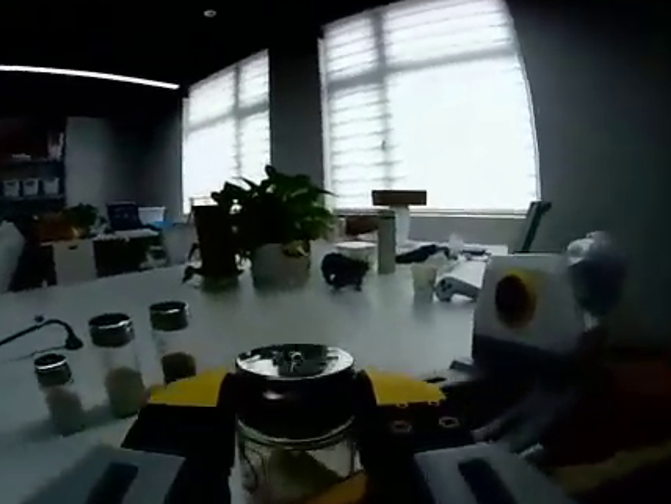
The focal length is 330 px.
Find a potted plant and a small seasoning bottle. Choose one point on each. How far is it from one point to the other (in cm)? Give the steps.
Potted plant: at (279, 214), depth ≈ 96.6 cm
Small seasoning bottle: at (54, 372), depth ≈ 25.3 cm
Offset in the image plane ≈ 28.0 cm
Depth offset = 96.6 - 25.3 = 71.3 cm
Distance = √(offset in the image plane² + depth offset²) = √(28.0² + 71.3²) = 76.6 cm
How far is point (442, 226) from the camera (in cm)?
219.9
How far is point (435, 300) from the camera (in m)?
0.766
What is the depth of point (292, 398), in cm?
10.0
